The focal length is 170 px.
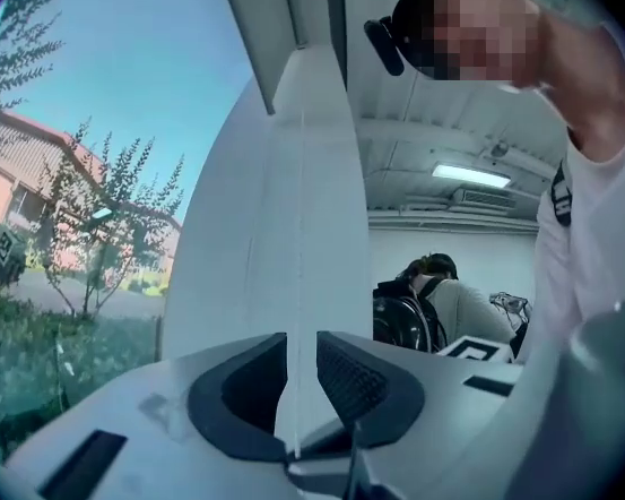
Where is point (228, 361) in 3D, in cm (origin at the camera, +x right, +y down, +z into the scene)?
(-3.5, 4.9, 6.1)

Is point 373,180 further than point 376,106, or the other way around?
point 373,180

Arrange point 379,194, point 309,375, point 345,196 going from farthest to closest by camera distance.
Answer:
point 379,194
point 345,196
point 309,375

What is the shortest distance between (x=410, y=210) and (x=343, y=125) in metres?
2.39

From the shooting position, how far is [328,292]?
8.72 inches

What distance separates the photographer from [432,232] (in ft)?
8.50

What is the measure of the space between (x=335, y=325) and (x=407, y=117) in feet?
6.14

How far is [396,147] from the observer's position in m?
1.60

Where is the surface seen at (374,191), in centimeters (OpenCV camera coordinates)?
(91.9, -85.2, 238.3)

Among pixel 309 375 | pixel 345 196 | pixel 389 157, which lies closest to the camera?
pixel 309 375

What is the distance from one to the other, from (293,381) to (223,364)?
18.0cm

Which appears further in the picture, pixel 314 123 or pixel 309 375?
pixel 314 123

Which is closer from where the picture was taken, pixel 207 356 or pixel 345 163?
pixel 207 356

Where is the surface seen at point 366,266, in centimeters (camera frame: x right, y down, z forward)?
(7.4, 2.2, 22.9)

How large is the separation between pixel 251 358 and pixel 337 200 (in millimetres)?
241

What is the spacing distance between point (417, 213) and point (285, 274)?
261.8 cm

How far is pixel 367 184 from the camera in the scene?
7.381 feet

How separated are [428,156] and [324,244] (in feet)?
7.21

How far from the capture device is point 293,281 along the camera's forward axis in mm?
229

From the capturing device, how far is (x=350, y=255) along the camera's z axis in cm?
23.5

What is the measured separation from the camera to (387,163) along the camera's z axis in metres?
1.84

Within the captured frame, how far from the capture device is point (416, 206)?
233.8 centimetres

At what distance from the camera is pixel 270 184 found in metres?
0.28
